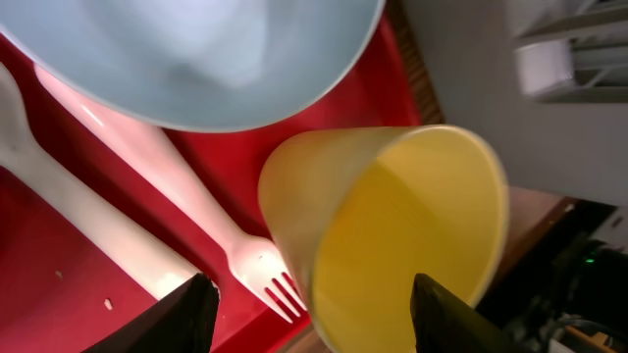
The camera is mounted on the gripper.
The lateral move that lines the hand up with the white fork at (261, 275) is 2.8cm left.
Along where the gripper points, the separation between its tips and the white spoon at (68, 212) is 3.0cm.
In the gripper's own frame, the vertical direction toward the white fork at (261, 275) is down.
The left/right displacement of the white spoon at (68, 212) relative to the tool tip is 9.2cm left.
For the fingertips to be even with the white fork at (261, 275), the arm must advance 6.1cm.
